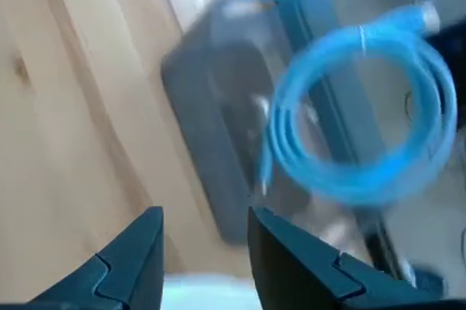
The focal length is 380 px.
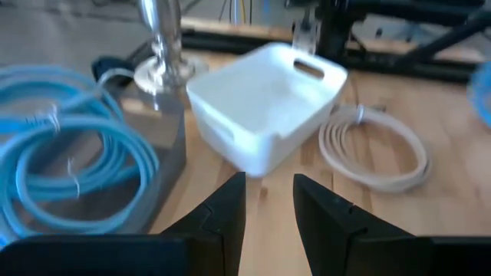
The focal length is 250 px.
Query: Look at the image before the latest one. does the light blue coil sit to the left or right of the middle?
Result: Right
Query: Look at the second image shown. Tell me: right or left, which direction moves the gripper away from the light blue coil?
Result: Right
